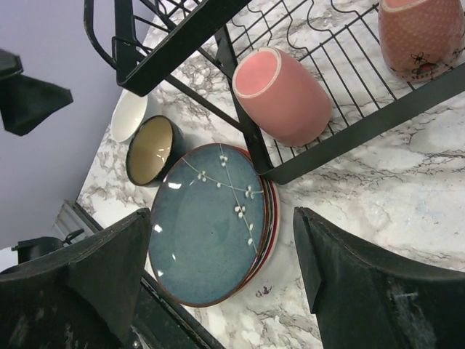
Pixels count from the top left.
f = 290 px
Q1. To measure how far the pink mug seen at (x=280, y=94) is from the gripper, holding the tape's zero end at the gripper, which way would the tape run as seen from the camera, right or left?
A1. Right.

Q2. To set a sponge in the opposite half of the image from the dark bowl seen at (x=157, y=145), should the robot put it in the right or left half?
A2. Right.

Q3. If this photo were printed as a transparency, would the dark bowl seen at (x=157, y=145) appear on the right or left when viewed face-down?
A3. Right.

Q4. Quick one, camera's view: which side of the pink mug is farther from the gripper, right or left?
A4. Right.

